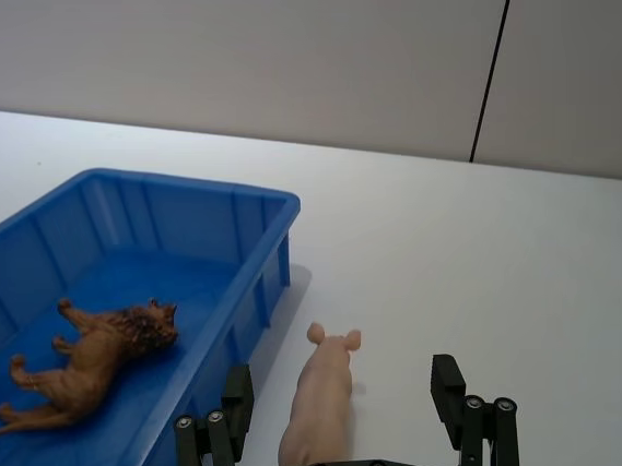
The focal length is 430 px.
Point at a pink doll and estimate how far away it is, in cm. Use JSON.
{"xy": [323, 398], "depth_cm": 20.4}
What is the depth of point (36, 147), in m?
0.54
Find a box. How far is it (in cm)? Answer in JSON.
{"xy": [260, 273], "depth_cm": 25.5}
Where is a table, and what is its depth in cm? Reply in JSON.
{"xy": [506, 273], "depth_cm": 36.3}
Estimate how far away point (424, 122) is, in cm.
52.7
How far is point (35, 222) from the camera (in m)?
0.29
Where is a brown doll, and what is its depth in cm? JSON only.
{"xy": [91, 360], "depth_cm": 24.1}
